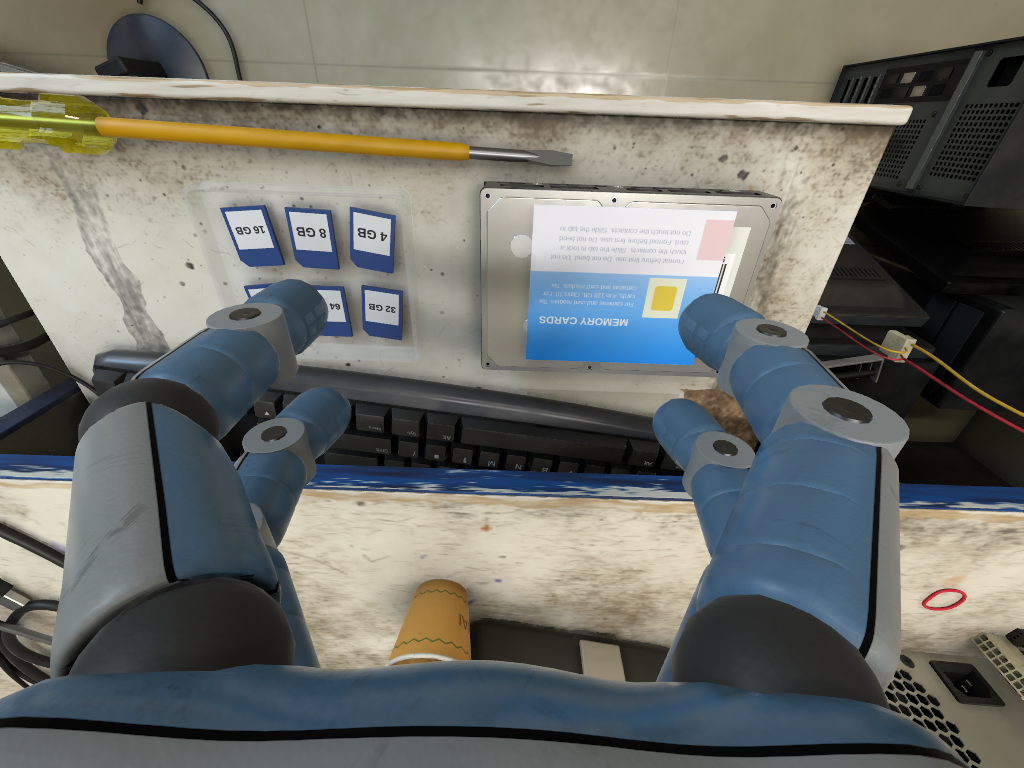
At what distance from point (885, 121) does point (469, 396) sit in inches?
10.17

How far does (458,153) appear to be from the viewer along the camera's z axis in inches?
8.25

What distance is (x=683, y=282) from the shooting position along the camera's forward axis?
0.223 m

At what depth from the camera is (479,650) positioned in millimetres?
254

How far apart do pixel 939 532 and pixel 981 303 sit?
617 millimetres

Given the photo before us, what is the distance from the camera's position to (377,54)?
0.719 meters

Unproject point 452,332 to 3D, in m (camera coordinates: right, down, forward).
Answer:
(-0.038, -0.033, 0.271)

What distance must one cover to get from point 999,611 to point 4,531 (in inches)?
22.77

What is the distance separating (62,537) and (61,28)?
3.161 ft

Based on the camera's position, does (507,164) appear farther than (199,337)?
Yes

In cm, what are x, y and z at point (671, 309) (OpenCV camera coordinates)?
(8.7, -4.1, 23.1)

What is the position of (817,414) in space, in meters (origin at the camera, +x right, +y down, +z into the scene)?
(0.052, 0.005, 0.072)

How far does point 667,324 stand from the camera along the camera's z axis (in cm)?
23.6

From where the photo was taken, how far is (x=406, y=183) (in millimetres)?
225

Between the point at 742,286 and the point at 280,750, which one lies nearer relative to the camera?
the point at 280,750

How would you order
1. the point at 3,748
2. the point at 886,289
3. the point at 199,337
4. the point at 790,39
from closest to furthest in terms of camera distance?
1. the point at 3,748
2. the point at 199,337
3. the point at 886,289
4. the point at 790,39

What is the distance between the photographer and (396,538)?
233 mm

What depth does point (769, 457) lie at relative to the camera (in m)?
0.067

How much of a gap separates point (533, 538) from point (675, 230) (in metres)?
0.176

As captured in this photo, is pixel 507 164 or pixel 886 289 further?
pixel 886 289

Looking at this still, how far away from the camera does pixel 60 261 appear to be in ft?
0.821

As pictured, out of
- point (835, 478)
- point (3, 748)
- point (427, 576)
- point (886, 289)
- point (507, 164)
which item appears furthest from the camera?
point (886, 289)

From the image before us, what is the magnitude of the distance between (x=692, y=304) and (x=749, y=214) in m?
0.122
